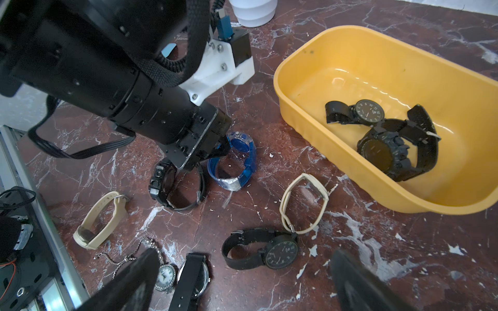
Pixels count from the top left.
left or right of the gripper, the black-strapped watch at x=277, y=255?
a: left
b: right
b
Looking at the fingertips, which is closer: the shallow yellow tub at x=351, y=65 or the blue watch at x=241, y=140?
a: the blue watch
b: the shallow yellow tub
a
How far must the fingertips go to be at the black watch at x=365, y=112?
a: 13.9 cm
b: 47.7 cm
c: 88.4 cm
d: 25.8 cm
d
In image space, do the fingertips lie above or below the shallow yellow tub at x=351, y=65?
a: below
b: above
a
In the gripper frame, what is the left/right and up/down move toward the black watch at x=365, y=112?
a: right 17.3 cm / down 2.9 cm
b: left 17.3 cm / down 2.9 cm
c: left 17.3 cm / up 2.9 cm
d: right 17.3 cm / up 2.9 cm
d
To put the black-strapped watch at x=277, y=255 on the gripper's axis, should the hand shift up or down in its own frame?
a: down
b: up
a
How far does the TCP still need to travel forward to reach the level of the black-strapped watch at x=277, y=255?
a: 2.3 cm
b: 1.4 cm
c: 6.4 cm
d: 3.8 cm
c
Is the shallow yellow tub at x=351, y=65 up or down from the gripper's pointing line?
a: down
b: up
b
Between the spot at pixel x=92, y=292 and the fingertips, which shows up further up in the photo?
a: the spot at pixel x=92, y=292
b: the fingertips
b
